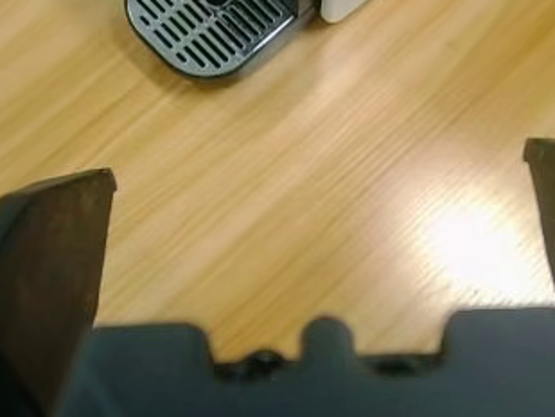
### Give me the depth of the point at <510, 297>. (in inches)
12.2 inches.

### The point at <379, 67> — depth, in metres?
0.338 metres.

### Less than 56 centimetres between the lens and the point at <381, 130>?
Yes.

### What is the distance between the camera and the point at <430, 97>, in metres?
0.334 metres.

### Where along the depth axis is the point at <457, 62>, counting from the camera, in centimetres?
33.9 centimetres.

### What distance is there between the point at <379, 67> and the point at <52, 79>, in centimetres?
20.1 centimetres.

